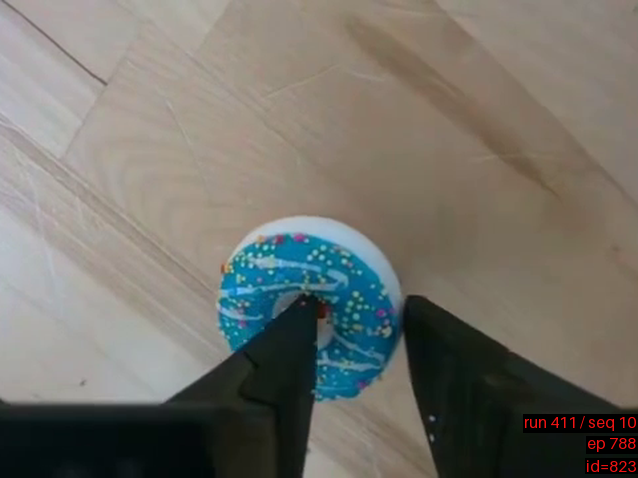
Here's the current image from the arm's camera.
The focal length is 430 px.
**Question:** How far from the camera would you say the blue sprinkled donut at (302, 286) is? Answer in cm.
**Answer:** Maybe 9.5 centimetres.

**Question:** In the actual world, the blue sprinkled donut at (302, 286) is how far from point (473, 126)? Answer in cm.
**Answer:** About 5.7 centimetres, straight-line.

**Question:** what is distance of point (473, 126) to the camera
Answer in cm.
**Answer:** Close to 10.5 centimetres.

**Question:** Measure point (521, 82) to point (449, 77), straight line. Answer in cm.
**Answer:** approx 1.7 centimetres

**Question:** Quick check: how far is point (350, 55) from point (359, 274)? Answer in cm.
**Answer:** About 5.3 centimetres, straight-line.

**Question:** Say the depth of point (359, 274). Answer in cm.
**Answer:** Looks like 9.4 centimetres.

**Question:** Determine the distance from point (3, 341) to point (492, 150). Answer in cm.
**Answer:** Somewhere around 16.6 centimetres.

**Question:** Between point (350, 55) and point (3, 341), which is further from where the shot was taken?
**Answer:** I think point (3, 341).

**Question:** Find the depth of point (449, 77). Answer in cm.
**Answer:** Close to 10.2 centimetres.

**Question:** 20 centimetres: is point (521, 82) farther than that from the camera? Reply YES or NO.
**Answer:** NO

